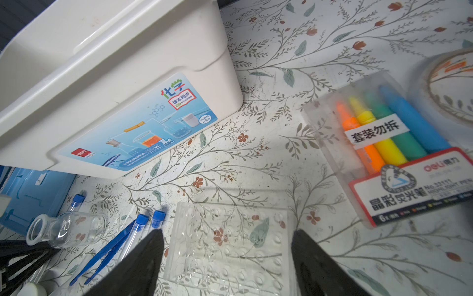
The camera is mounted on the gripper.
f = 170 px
If the image were mistakenly rotated 180 degrees, which side of centre would the test tube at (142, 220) land on, right or left? Right.
If the robot grabbed at the view's centre and missed the test tube, which way should the next attempt move, right or left? Left.
